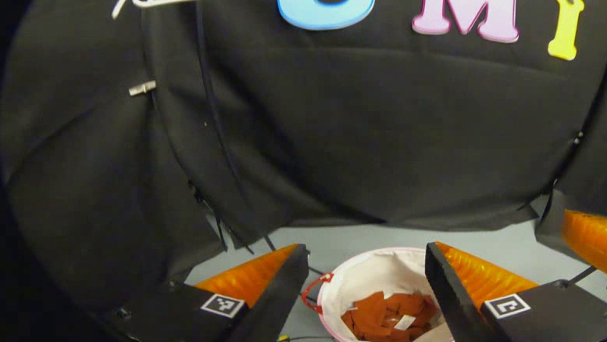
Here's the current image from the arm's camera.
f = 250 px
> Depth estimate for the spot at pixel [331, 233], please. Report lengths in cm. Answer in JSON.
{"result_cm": 119.2}
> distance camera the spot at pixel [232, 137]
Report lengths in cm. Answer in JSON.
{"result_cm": 90.8}
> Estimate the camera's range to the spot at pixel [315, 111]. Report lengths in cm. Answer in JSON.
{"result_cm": 79.5}
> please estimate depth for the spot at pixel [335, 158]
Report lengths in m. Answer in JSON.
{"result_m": 0.917}
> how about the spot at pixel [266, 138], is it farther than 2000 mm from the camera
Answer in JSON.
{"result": false}
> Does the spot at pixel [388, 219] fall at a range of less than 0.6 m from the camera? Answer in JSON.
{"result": false}
